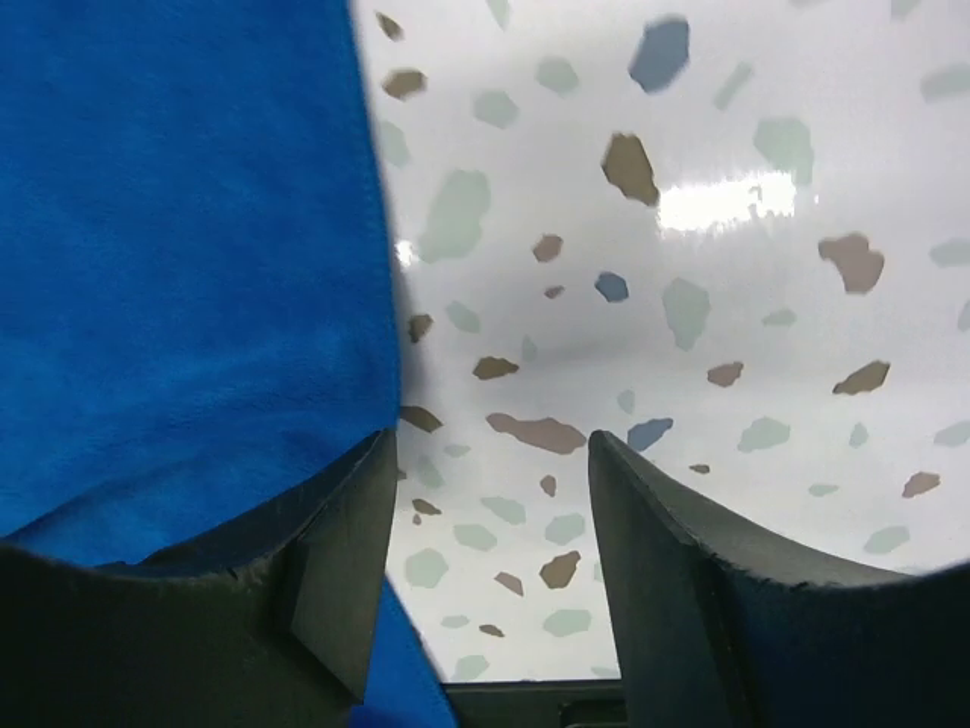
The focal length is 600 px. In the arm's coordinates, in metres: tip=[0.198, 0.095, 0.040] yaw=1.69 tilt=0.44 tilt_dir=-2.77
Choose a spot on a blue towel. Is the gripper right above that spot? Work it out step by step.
Blue towel: pixel (200, 340)
Going straight down, the gripper lands at: (506, 383)
Offset right in the image ≈ -0.090 m
Offset up in the image ≈ 0.014 m
Image right, in the arm's axes = (cos(yaw), sin(yaw)) = (cos(1.69), sin(1.69)) = (-0.119, 0.993)
Image up, in the arm's axes = (-sin(yaw), cos(yaw)) = (-0.993, -0.119)
Move = offset right × image right + offset up × image up = -0.090 × (-0.119, 0.993) + 0.014 × (-0.993, -0.119) = (-0.003, -0.091) m
Goal = tip + move = (0.198, 0.095) + (-0.003, -0.091) = (0.195, 0.004) m
Distance to move = √((-0.003)² + (-0.091)²) = 0.091 m
Lined up (within 0.02 m)? 0.091 ≥ 0.02, so no
